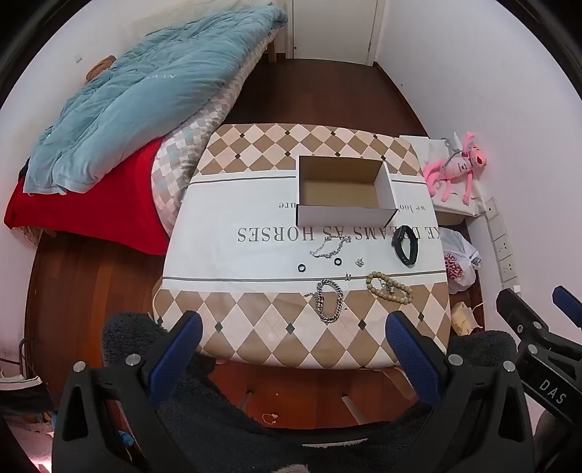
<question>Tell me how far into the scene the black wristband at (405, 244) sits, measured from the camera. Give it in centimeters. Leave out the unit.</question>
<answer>41</answer>
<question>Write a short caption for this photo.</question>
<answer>Robot arms face a patterned table with an open box and small accessories in a bedroom.</answer>
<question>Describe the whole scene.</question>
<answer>A table with a diamond-patterned border stands in a bedroom, holding an open box and several small pieces that look like jewelry. A bed with blue and red covers is on the left, and a pink stuffed toy sits on the right. Black robotic arms reach in from the bottom corners and the right edge.</answer>
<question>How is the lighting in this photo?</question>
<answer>Bright and fairly even.</answer>
